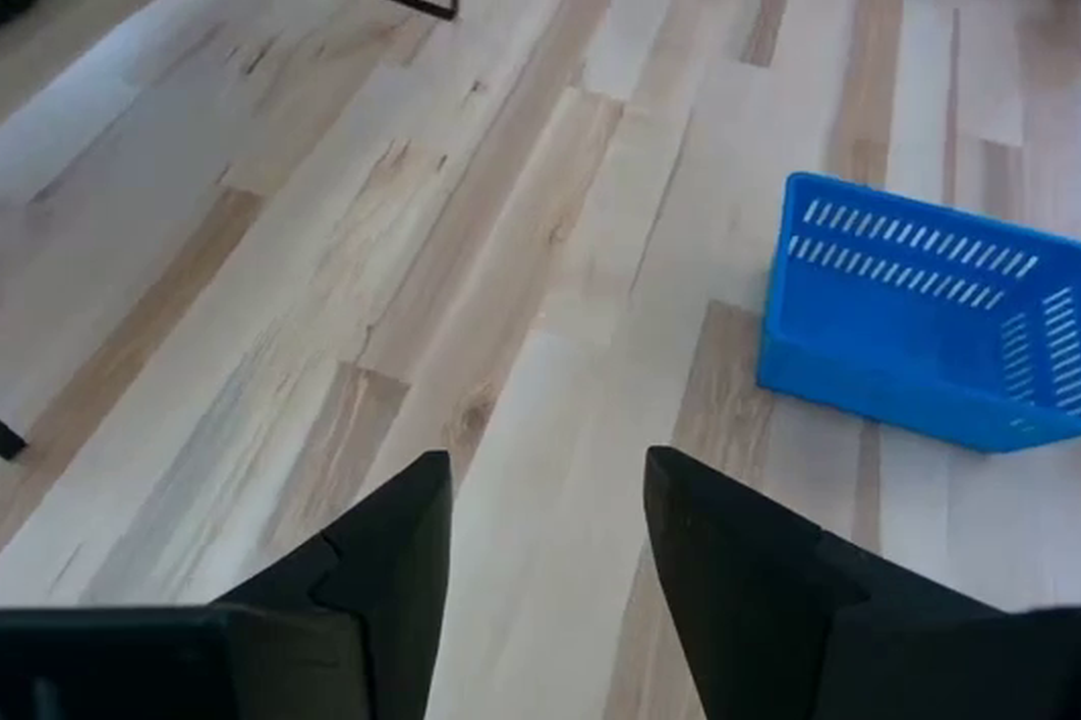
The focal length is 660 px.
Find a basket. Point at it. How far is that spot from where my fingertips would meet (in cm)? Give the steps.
Where the fingertips would meet: at (548, 479), depth ≈ 11.0 cm
Basket: at (939, 318), depth ≈ 37.5 cm
Forward = object depth − fingertip depth = 37.5 − 11.0 = 26.5 cm
Right of the fingertips ≈ 25.0 cm
Down from the fingertips ≈ -4.6 cm
Straight-line distance = √(forward² + right² + down²) = √(26.5² + 25.0² + (-4.6)²) = 36.7 cm
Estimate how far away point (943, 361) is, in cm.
36.1
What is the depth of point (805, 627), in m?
0.061
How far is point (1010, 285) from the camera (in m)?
0.359
